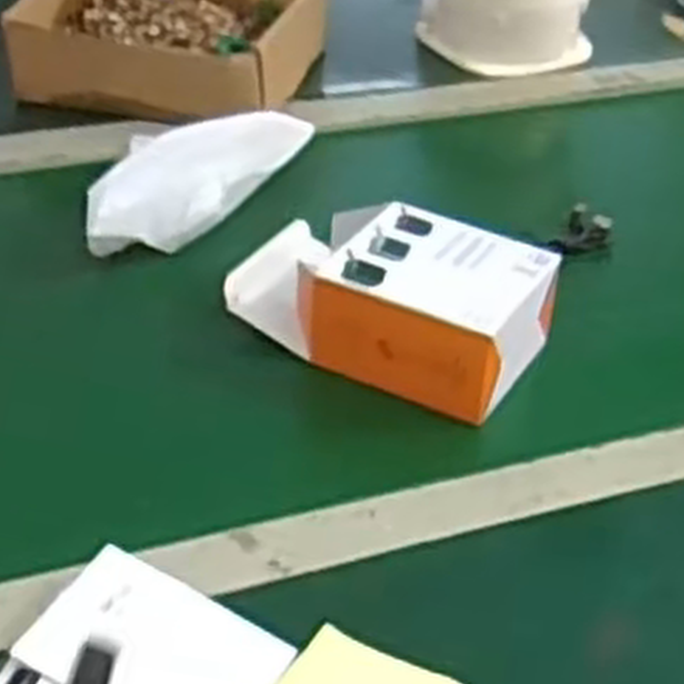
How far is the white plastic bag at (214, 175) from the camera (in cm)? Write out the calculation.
Edge pixels: (93, 256), (280, 111)
Real span ≈ 16.1 cm
Span in pixels = √((280 - 93)² + (256 - 111)²) = 237 px
Focal length ≈ 1240 px
Distance = focal length · real span / span in pixels = 1240 · 16.1 / 237 = 84.2 cm
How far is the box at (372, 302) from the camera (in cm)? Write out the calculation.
Edge pixels: (246, 259), (539, 356)
Real span ≈ 18.3 cm
Span in pixels = √((539 - 246)² + (356 - 259)²) = 309 px
Distance = focal length · real span / span in pixels = 1240 · 18.3 / 309 = 73.4 cm
